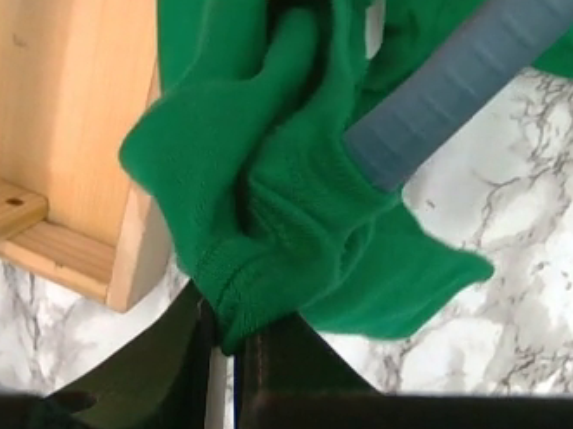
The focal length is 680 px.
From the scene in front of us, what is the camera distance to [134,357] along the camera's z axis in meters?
0.090

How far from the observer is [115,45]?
435mm

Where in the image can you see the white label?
(374, 30)

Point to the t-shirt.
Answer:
(265, 199)

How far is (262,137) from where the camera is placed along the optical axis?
13.6 cm

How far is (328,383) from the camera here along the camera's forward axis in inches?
3.22

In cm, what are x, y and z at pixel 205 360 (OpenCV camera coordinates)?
(-1.1, 2.0, 9.4)

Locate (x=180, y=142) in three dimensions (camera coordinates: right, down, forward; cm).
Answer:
(-2.0, -1.4, 13.0)

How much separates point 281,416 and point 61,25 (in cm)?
45.4

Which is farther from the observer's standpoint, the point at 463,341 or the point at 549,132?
the point at 463,341

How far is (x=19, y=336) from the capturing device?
0.545 m

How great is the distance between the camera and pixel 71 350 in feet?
1.752

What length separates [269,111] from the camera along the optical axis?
0.453 ft

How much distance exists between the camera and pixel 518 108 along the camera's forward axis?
0.387 m

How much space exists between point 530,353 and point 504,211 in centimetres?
9.5

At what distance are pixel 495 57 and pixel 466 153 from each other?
0.964 ft

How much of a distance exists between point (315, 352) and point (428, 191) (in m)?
0.336

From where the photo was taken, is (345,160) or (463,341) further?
(463,341)

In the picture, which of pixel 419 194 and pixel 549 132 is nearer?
pixel 549 132
